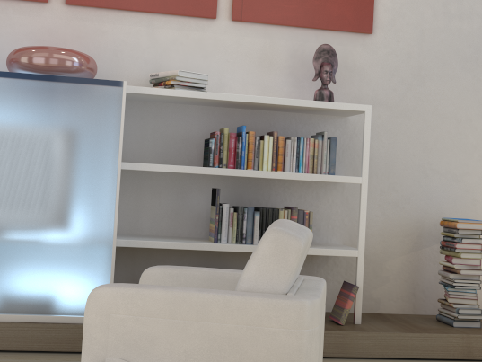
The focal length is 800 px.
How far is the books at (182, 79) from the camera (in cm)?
511.7
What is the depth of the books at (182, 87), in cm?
511.9
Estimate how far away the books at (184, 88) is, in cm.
511.4
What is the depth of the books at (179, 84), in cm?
509.8
